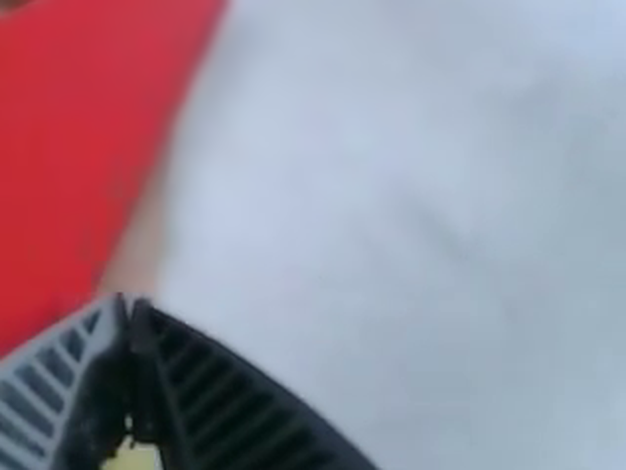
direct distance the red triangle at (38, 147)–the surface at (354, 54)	58 mm
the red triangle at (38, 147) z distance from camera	139 mm
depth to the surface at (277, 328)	160 mm
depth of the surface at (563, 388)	169 mm
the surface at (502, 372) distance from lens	167 mm
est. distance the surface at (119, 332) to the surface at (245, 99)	55 mm
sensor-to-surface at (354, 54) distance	160 mm
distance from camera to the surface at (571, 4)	166 mm
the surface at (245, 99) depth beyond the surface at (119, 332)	38 mm
